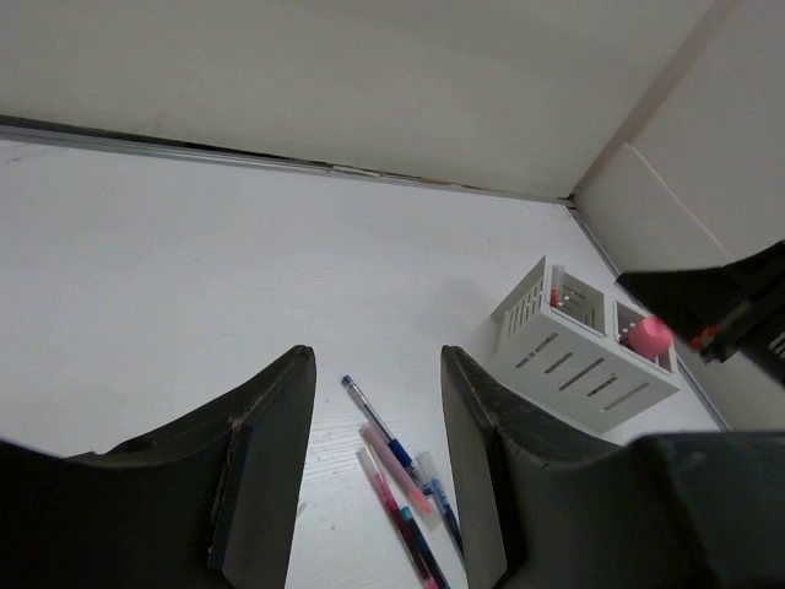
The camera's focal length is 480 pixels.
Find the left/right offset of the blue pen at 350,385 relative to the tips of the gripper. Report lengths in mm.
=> 42 millimeters left.
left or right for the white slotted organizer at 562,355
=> Right.
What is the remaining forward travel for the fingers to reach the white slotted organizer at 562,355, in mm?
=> 213 millimeters.
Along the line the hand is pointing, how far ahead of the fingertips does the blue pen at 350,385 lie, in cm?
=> 16.9 centimeters.
